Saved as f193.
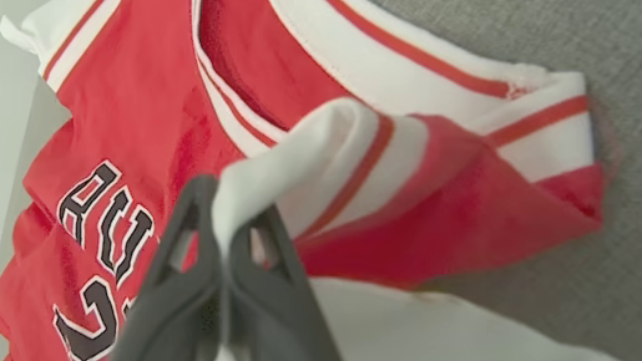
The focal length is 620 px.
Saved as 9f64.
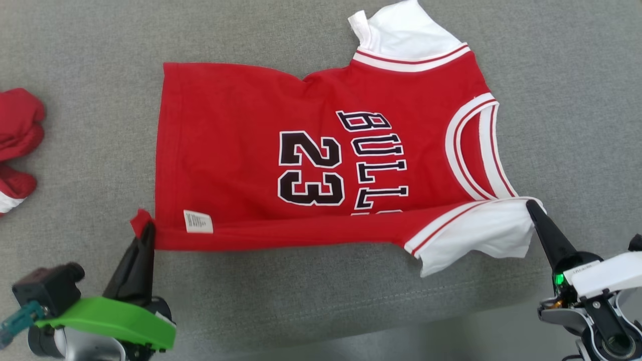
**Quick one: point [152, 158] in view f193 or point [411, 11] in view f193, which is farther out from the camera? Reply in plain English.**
I'd go with point [152, 158] in view f193.

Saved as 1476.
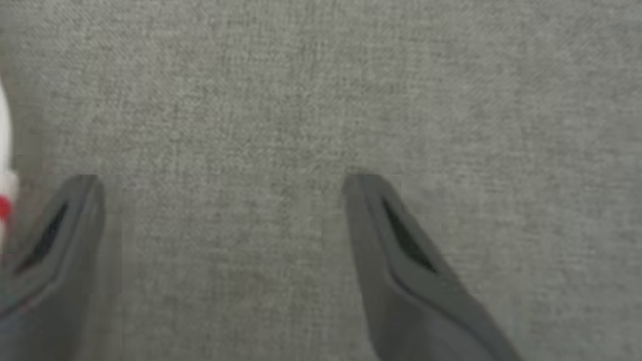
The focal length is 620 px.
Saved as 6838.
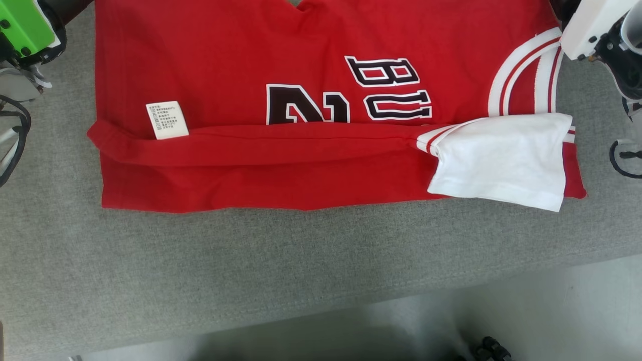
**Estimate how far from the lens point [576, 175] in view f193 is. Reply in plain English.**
0.135 m or so.

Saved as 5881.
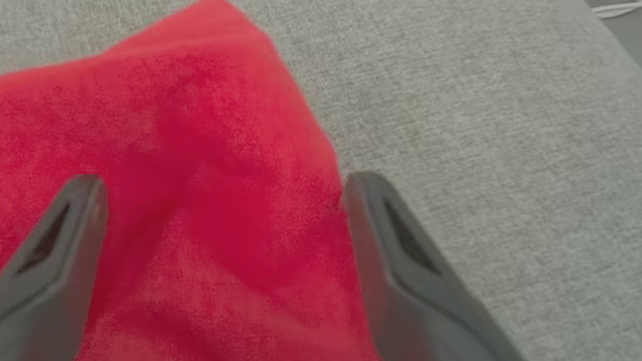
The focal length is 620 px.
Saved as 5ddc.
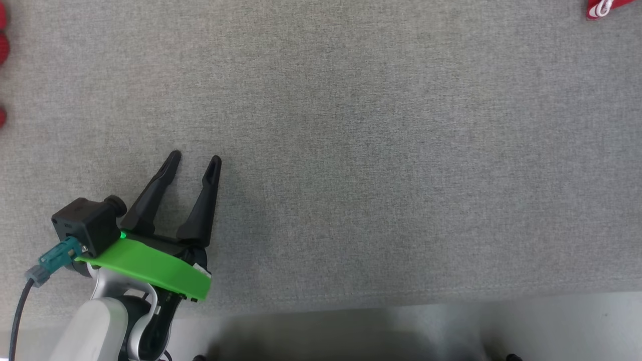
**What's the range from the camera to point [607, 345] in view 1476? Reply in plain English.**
Maybe 0.111 m.

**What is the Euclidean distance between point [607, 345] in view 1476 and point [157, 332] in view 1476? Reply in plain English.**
~0.073 m

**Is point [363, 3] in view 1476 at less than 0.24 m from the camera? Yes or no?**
yes

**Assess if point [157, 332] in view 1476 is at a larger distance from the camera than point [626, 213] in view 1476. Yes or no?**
no

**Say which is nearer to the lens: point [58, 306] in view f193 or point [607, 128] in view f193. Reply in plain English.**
Point [607, 128] in view f193 is nearer the lens.

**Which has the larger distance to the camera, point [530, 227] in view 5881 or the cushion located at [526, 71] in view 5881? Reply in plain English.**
It's the cushion located at [526, 71] in view 5881.

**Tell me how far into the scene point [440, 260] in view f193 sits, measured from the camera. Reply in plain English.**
Looks like 0.141 m.

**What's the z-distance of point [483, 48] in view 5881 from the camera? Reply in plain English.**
Close to 0.211 m.

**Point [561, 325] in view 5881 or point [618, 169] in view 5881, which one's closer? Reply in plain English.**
Point [561, 325] in view 5881 is in front.

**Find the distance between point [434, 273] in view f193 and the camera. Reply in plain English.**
Around 0.143 m.

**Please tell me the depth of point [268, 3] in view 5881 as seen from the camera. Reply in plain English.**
That's 0.200 m.

